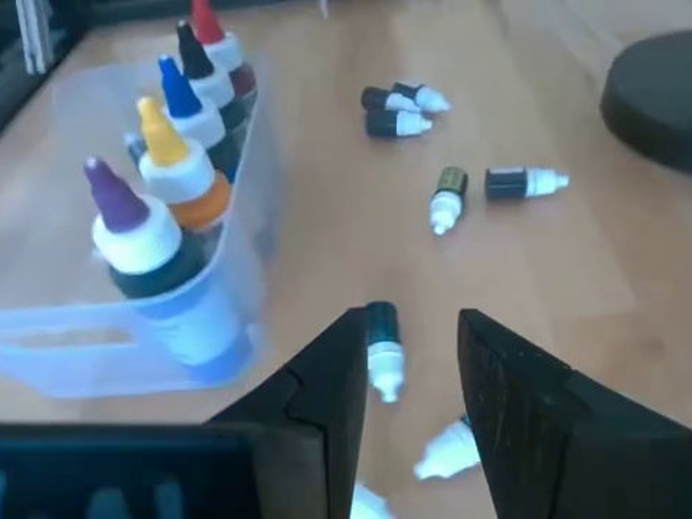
Operator: Distance of the spot at pixel (x=512, y=309) from the lens in centimetres?
Robot: 23.6 cm
Operator: Distance of the spot at pixel (x=407, y=459) from the lens in centimetres?
Robot: 19.6 cm
Operator: Distance of the spot at pixel (x=408, y=297) from the lens in centimetres?
Robot: 25.1 cm
